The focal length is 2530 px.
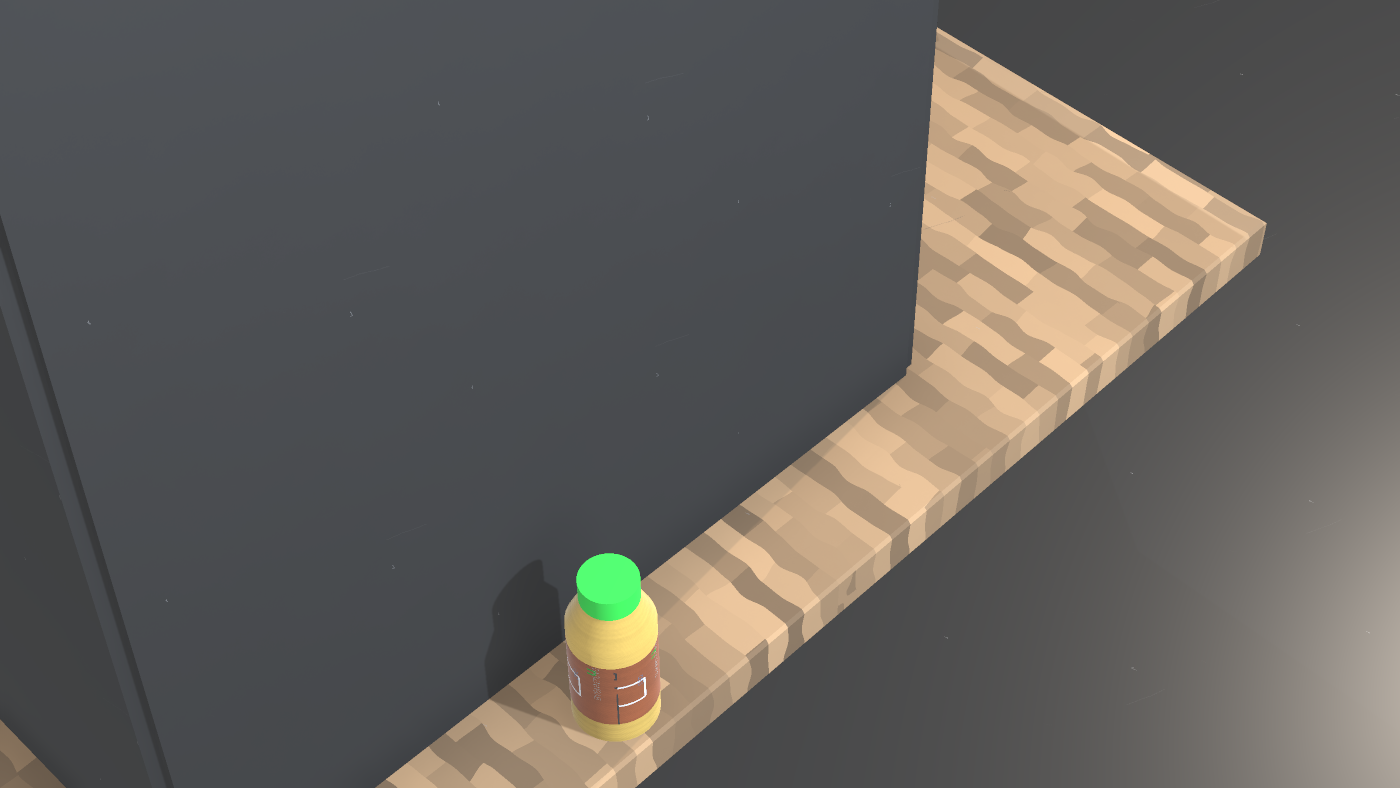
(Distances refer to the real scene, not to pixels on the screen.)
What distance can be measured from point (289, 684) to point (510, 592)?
0.449ft

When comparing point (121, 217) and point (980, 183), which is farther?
point (980, 183)

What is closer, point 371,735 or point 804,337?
point 371,735

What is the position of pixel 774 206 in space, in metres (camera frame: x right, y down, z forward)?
(0.035, -0.089, 1.203)

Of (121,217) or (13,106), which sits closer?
(13,106)

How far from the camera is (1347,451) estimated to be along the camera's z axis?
7.721ft

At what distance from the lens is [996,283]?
4.760ft

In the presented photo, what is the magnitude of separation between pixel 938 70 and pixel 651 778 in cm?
78.2

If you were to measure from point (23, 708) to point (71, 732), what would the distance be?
6.0 centimetres

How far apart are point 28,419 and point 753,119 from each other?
0.376 metres

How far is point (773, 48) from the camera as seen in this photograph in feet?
3.699

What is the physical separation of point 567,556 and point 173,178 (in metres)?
0.400

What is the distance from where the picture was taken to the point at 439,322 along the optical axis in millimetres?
1057

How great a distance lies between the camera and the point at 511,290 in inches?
42.61

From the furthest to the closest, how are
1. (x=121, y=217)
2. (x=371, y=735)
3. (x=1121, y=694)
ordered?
(x=1121, y=694), (x=371, y=735), (x=121, y=217)

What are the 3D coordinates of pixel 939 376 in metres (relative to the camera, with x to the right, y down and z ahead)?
(0.133, -0.010, 1.403)

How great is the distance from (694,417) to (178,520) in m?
0.329

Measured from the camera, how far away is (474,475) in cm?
114.1

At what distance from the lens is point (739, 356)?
4.124 feet

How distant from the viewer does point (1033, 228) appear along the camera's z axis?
148.0 centimetres

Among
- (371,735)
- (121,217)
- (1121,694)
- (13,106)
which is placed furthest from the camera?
(1121,694)

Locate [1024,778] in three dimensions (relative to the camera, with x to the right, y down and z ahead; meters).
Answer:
(0.272, 0.323, 2.118)

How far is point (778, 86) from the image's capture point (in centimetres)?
114.8
